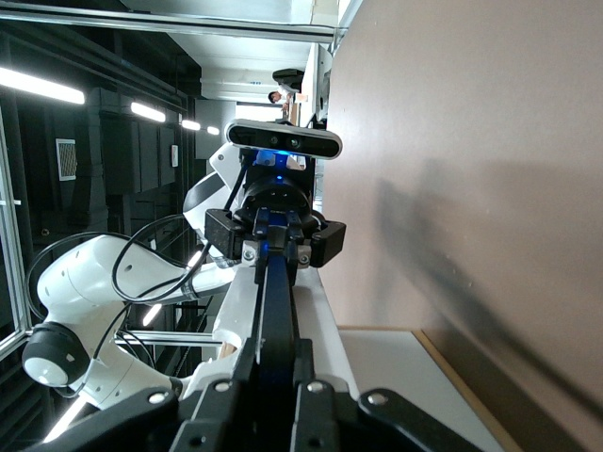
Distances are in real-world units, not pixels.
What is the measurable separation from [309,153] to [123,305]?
19.31 inches

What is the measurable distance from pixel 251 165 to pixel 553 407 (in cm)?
28.7

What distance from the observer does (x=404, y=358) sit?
33.5 cm

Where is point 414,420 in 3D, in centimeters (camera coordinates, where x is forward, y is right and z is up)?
(10.1, 3.1, -5.4)

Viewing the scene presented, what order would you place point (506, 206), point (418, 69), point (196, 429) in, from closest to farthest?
point (196, 429) < point (506, 206) < point (418, 69)

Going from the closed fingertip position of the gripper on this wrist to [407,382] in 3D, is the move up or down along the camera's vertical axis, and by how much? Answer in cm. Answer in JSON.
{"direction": "down", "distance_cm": 6.7}

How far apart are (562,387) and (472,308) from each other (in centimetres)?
9.9

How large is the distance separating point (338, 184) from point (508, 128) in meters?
0.76

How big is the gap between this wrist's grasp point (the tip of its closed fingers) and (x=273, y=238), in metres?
0.11

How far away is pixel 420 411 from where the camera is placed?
0.346 ft

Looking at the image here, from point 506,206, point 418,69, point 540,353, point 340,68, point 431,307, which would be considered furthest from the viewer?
point 340,68

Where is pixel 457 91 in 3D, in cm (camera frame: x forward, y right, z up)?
(33.8, 14.3, 12.7)

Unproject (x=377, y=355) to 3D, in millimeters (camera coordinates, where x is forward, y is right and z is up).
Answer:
(338, 68, -119)

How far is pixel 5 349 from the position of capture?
1.29 metres

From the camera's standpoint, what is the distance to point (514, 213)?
0.25 meters

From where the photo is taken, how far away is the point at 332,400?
0.11 meters

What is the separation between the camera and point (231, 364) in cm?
18.8

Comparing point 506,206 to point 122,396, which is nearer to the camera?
point 506,206

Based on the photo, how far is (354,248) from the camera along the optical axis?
0.76 meters

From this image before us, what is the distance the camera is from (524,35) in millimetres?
246

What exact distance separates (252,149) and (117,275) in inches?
12.14

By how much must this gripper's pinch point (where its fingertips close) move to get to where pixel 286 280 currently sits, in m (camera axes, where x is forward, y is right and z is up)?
(0.037, 0.001, 0.031)

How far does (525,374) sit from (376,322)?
35.1cm

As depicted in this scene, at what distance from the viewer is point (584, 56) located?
0.20 meters

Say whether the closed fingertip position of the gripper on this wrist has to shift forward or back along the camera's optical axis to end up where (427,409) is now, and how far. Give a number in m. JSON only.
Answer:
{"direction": "forward", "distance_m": 0.101}

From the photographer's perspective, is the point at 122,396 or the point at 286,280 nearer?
the point at 286,280

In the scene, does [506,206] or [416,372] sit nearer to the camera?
[506,206]
